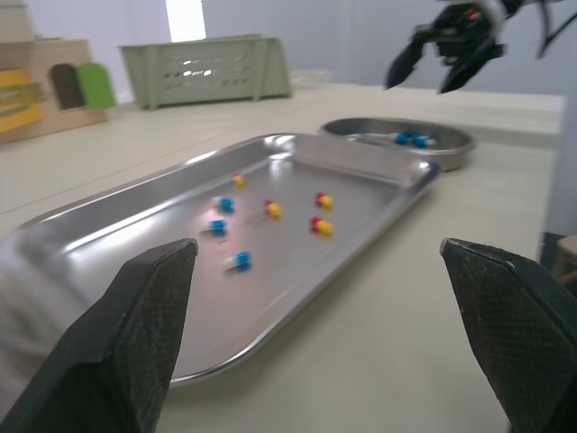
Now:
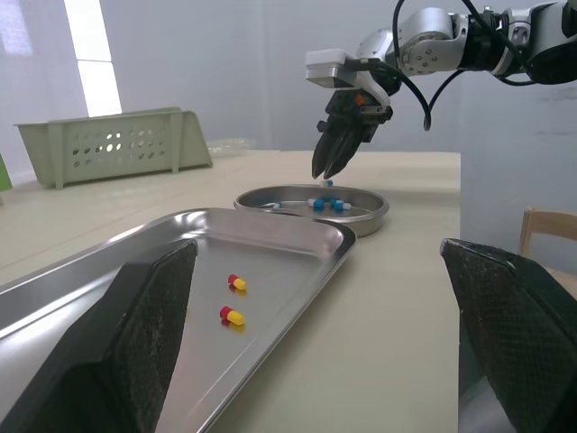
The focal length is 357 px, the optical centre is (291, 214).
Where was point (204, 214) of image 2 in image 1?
[292, 138]
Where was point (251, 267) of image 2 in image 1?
[335, 189]
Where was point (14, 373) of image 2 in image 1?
[144, 249]
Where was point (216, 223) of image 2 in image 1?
[302, 147]
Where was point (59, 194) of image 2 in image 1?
[154, 114]
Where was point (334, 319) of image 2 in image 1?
[413, 240]
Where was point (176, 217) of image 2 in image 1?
[265, 139]
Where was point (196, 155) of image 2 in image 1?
[278, 84]
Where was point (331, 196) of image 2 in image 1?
[414, 131]
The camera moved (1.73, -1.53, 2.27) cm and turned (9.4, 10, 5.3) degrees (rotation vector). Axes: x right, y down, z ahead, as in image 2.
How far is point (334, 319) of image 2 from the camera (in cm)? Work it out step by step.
Match in image 1: (413, 240)
Lens distortion: small
Corrected for the turn = (413, 240) rotated by (-9.4, -10, -5.3) degrees = (353, 289)
Shift in y = 289 − 319 = -30 px
Pixels from centre = 289 − 214 = 75 px
Depth = (focal length × move down − pixels from centre × move ahead) ÷ shift = (357 × (-1.53) − 75 × 2.27) ÷ (-30) = (-546.21 − 170.25) ÷ (-30) = -716.46 ÷ (-30) = 23.9 cm
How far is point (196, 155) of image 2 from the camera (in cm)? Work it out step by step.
Match in image 1: (278, 84)
Lens distortion: small
Corrected for the turn = (278, 84) rotated by (-9.4, -10, -5.3) degrees = (207, 149)
Shift in x = 207 − 196 = 11 px
Pixels from centre = 207 − 291 = -84 px
Depth = (focal length × move right − pixels from centre × move ahead) ÷ shift = (357 × 1.73 − (-84) × 2.27) ÷ 11 = (617.61 − (-190.68)) ÷ 11 = 808.29 ÷ 11 = 73.5 cm
